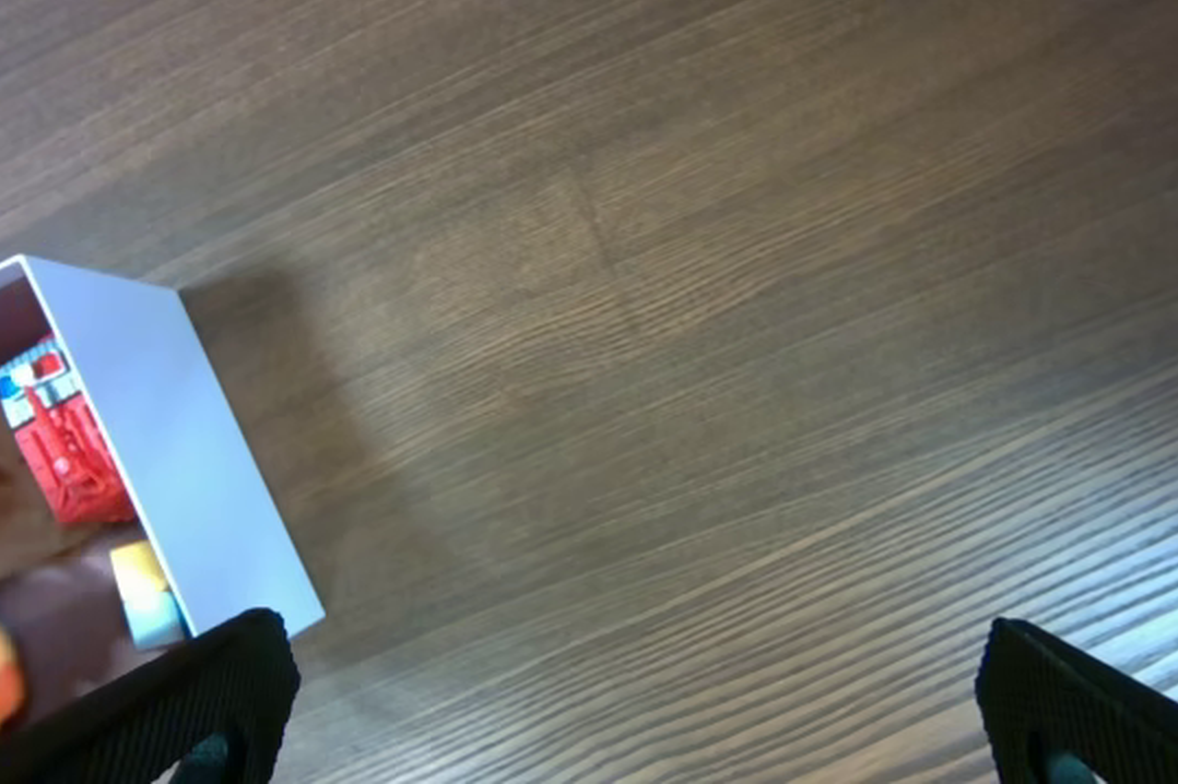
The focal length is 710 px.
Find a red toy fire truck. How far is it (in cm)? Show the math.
Position in the image: (36, 381)
Edges: (22, 355), (95, 521)
Size in pixels = √((95 - 22)² + (521 - 355)²) = 181 px
True size ≈ 7.7 cm
Depth = focal length · true size / size in pixels = 710 · 7.7 / 181 = 30.2 cm
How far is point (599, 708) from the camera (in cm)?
35.7
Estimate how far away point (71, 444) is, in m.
0.302
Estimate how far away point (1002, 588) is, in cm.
34.9
